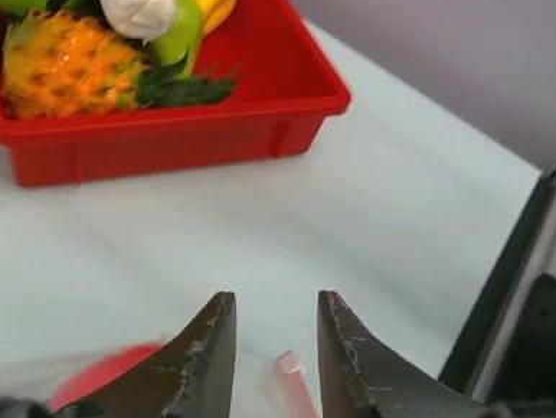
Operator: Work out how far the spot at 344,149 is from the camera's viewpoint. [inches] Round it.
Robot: 22 inches
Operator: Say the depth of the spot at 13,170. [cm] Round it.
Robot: 41 centimetres
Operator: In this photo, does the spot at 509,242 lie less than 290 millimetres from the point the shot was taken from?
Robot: no
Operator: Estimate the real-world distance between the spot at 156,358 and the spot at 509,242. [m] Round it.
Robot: 0.51 metres
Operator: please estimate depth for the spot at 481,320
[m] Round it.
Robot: 0.47 metres
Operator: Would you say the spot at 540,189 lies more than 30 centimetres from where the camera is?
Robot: yes
